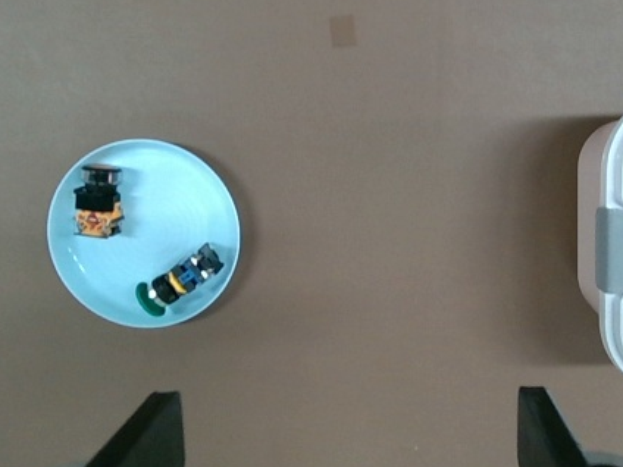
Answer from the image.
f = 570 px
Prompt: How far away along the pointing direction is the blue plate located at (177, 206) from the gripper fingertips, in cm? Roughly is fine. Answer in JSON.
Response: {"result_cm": 40}

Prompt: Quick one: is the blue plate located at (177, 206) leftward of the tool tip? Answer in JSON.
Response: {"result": true}

